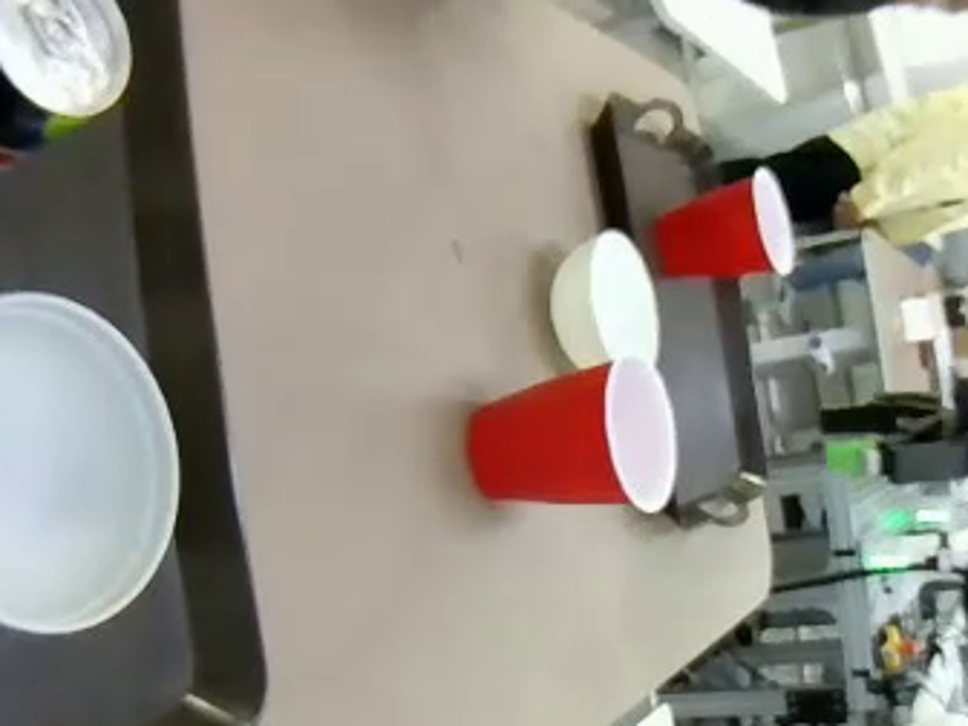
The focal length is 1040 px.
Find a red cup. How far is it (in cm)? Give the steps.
Position in the image: (586, 436)
Opposite edges: (468, 436), (675, 436)
Span in pixels = 675 − 468 = 207 px
Physical span ≈ 13.5 cm
Depth = focal length × physical span / span in pixels = 1040 × 13.5 / 207 = 67.8 cm
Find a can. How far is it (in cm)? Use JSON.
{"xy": [30, 61], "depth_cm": 27.1}
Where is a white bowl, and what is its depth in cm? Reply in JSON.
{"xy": [30, 459], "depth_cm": 37.0}
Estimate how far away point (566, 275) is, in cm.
79.2
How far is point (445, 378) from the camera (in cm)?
68.2
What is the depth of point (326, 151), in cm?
59.5
